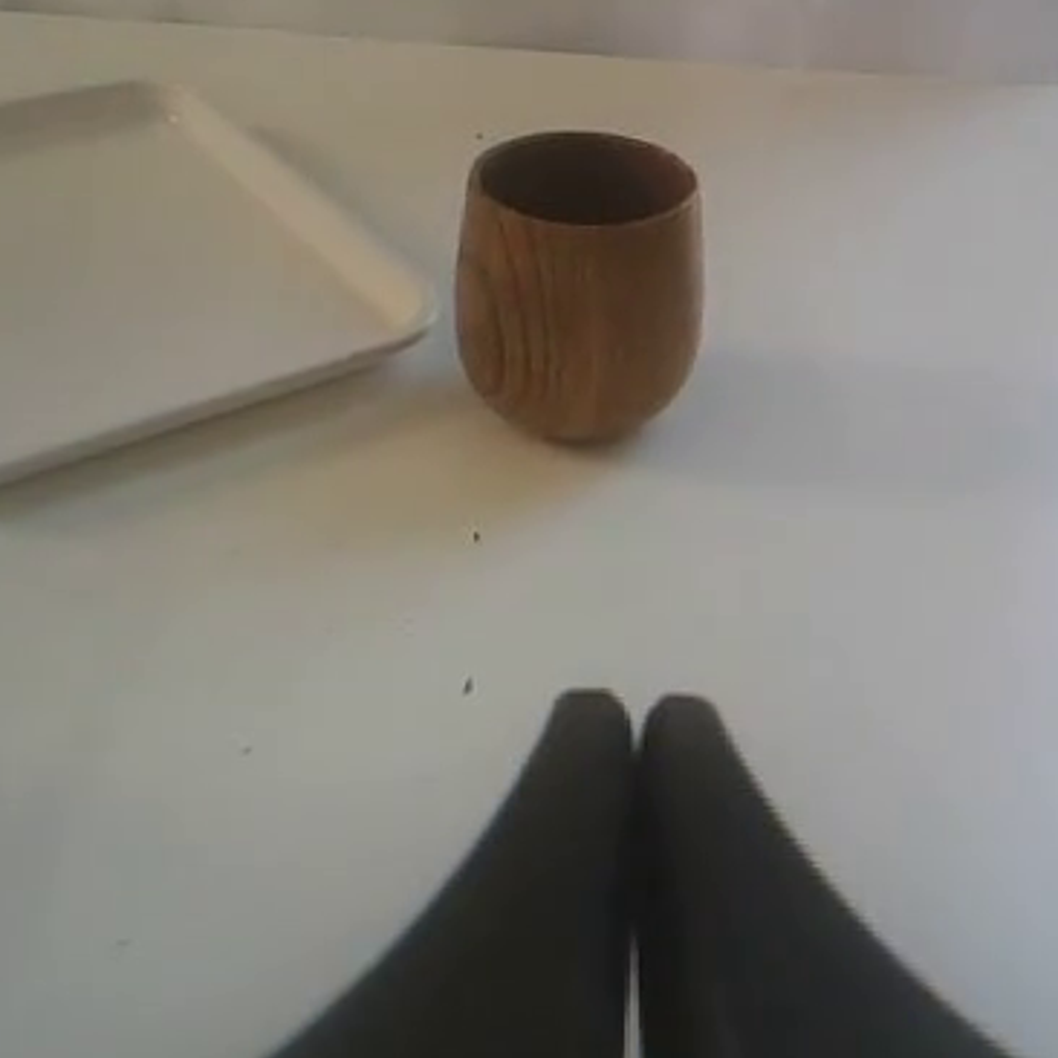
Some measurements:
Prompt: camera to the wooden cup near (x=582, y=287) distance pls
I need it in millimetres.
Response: 395 mm.

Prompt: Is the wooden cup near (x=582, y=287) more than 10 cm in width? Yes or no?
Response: No.

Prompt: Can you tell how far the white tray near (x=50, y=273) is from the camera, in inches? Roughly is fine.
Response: 20 in.

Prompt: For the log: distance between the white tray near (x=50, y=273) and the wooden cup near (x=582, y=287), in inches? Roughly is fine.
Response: 9 in.

